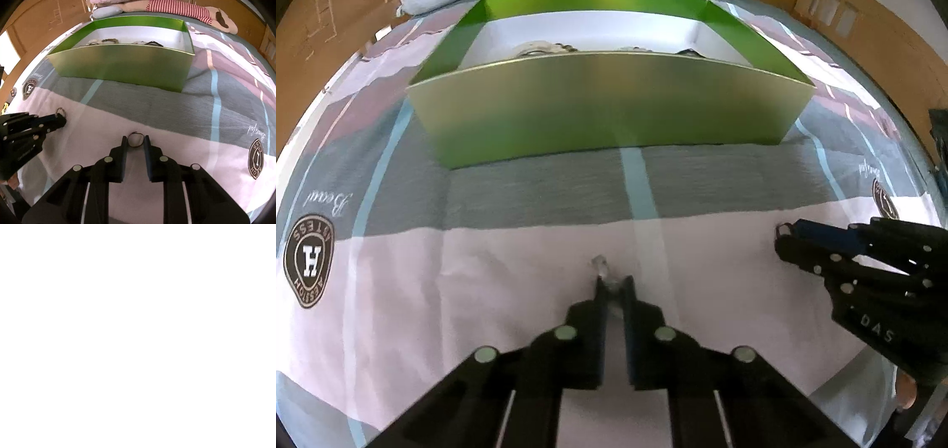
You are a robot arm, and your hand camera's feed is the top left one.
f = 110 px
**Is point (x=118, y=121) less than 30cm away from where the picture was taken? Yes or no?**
yes

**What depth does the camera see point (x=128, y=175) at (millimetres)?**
approximately 107mm

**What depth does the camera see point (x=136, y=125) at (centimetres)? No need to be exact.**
approximately 14cm

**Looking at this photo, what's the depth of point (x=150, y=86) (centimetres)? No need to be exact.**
approximately 16cm

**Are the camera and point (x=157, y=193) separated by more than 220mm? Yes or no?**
no

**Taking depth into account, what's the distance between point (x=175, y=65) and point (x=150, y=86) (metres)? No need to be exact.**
approximately 0.06m

